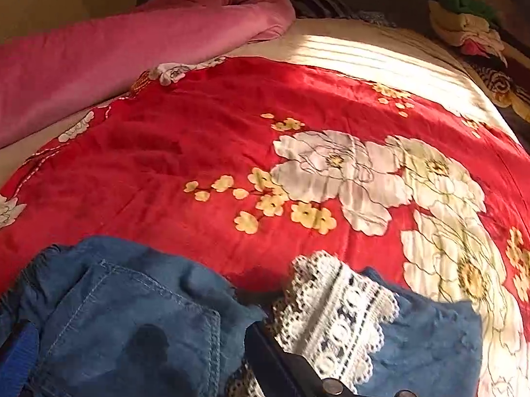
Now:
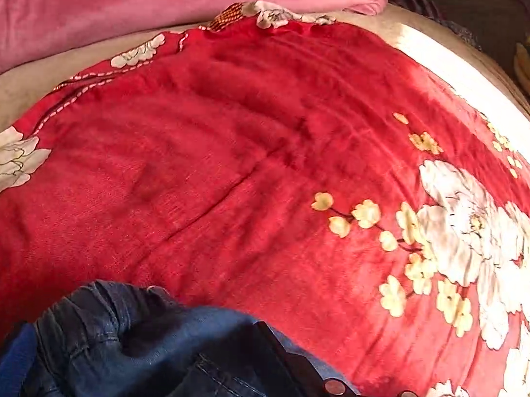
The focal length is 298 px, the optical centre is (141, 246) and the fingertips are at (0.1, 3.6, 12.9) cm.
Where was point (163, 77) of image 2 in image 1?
[91, 142]
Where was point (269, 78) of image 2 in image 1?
[159, 123]
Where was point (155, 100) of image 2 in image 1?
[87, 158]
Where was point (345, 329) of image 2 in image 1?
[209, 247]
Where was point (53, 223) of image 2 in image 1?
[31, 239]
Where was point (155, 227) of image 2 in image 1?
[90, 228]
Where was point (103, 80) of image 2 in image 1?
[54, 152]
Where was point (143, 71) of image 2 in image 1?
[79, 141]
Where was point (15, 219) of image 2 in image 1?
[9, 243]
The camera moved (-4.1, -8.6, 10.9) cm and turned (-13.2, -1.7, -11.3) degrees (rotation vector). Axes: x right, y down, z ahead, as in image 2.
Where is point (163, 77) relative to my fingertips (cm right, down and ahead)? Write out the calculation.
In image 1: (91, 142)
Lens distortion: too large to triangulate
Estimated depth ≈ 24.5 cm
Right of the camera ≈ 2.1 cm
Down from the camera ≈ -15.7 cm
From the fingertips = (right, down, depth) - fingertips = (2.1, -15.7, 24.5) - (0.1, 3.6, 12.9) = (2.0, -19.3, 11.6) cm
Between the fingers? no
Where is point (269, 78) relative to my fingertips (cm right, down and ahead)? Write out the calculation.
In image 1: (159, 123)
Lens distortion: too large to triangulate
Estimated depth ≈ 22.5 cm
Right of the camera ≈ 11.8 cm
Down from the camera ≈ -15.5 cm
From the fingertips = (right, down, depth) - fingertips = (11.8, -15.5, 22.5) - (0.1, 3.6, 12.9) = (11.7, -19.1, 9.6) cm
Between the fingers? no
